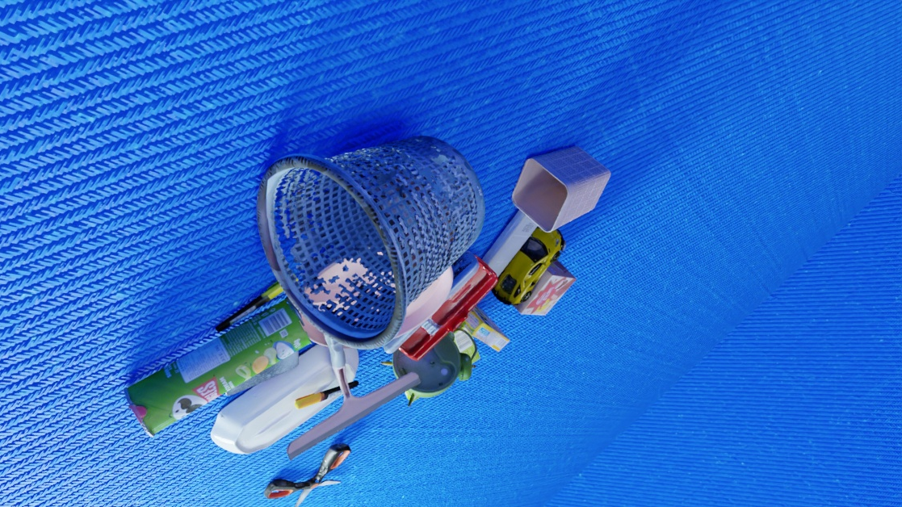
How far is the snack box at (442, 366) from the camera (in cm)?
134.5
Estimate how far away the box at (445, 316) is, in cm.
117.1
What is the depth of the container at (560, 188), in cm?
112.8
